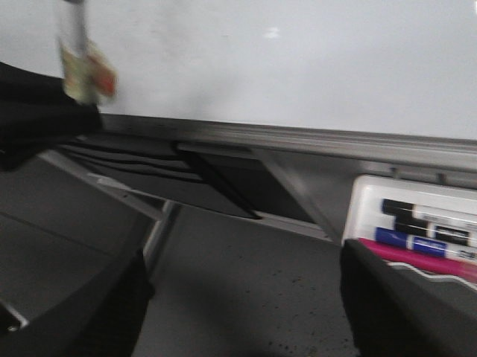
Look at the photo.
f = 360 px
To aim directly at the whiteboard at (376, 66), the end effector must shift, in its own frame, up.
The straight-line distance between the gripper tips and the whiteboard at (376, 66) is 165 mm.
